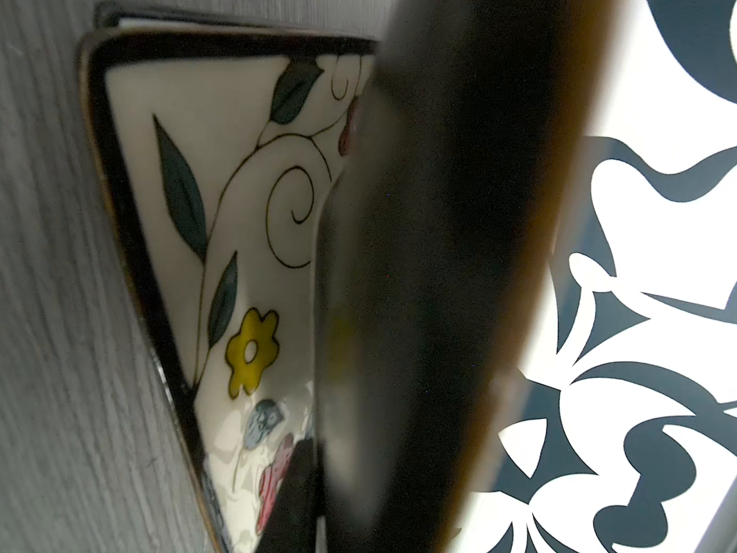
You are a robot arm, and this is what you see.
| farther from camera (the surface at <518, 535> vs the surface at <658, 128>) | surface at <518, 535> |
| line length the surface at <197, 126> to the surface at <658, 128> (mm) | 483 |
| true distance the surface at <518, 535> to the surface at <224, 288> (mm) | 778 |
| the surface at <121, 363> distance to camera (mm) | 117 |
